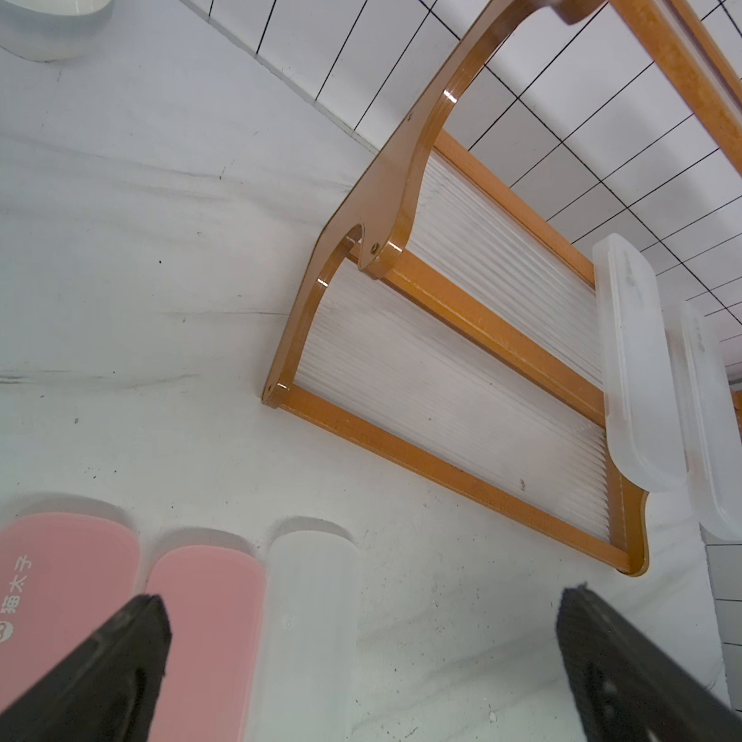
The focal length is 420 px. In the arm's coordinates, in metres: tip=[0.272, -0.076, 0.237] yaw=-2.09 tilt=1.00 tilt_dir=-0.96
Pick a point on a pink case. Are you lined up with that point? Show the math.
Pink case: pixel (55, 578)
Where the gripper would land if it went straight down: (162, 577)
Error right in the image ≈ -0.056 m
Error up in the image ≈ 0.000 m
Image right, in the arm's axes = (cos(yaw), sin(yaw)) = (cos(-2.09), sin(-2.09)) = (-0.496, -0.868)
Image up, in the arm's axes = (-sin(yaw), cos(yaw)) = (0.868, -0.496)
Move = error right × image right + error up × image up = -0.056 × (-0.496, -0.868) + 0.000 × (0.868, -0.496) = (0.028, 0.049) m
Goal = tip + move = (0.272, -0.076) + (0.028, 0.049) = (0.300, -0.027) m
Length of the move = √(0.028² + 0.049²) = 0.056 m
Lined up (within 0.02 m)? 0.056 ≥ 0.02, so no
